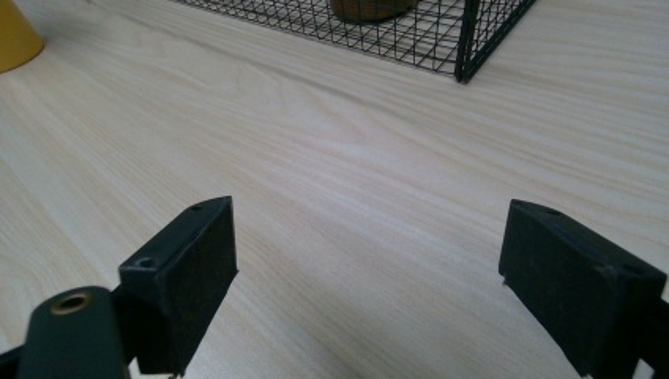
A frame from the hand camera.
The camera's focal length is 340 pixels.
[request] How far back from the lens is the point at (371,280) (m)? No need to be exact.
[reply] 0.14 m.
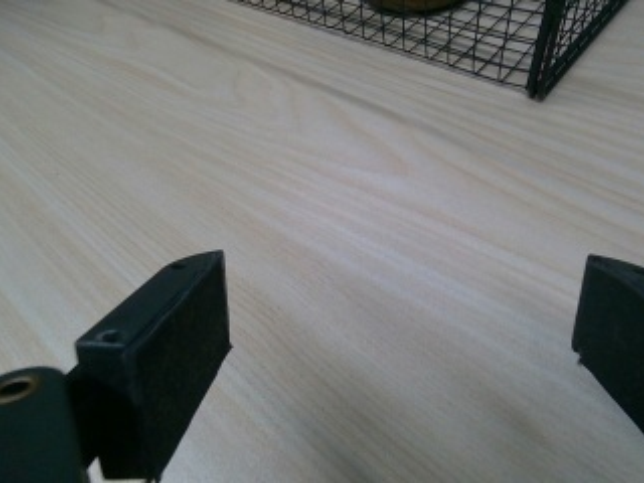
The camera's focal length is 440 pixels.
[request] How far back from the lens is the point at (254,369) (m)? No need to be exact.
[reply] 0.14 m.
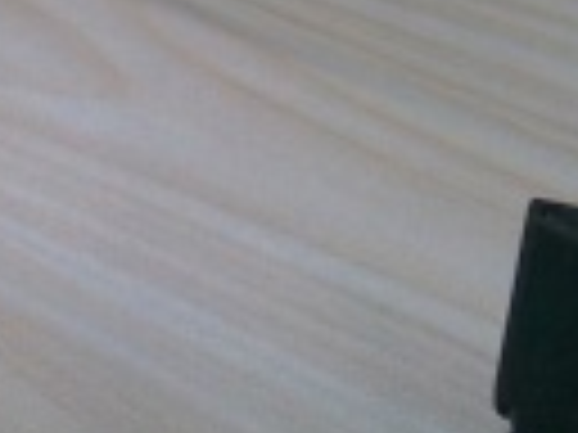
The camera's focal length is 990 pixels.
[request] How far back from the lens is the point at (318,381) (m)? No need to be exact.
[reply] 0.15 m.
